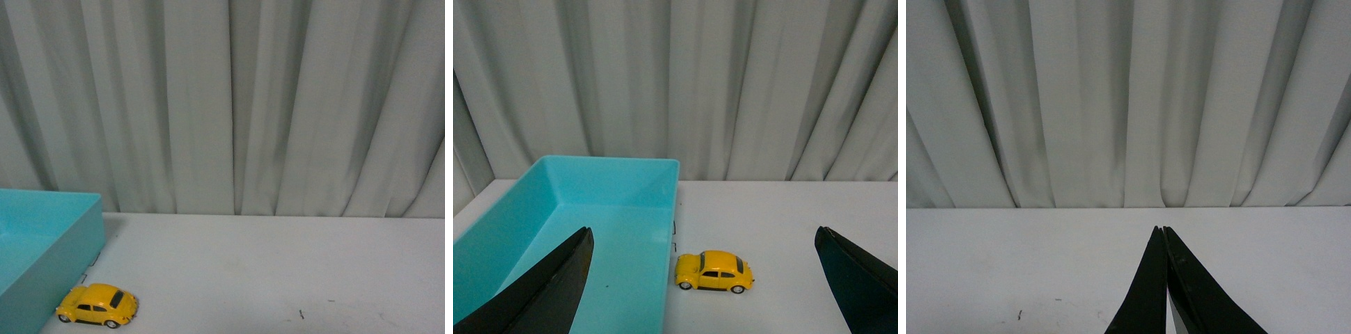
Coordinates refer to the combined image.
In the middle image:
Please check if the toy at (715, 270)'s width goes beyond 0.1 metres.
No
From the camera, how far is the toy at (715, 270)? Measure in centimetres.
Approximately 36.0 centimetres
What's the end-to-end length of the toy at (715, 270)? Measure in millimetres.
Approximately 104 millimetres
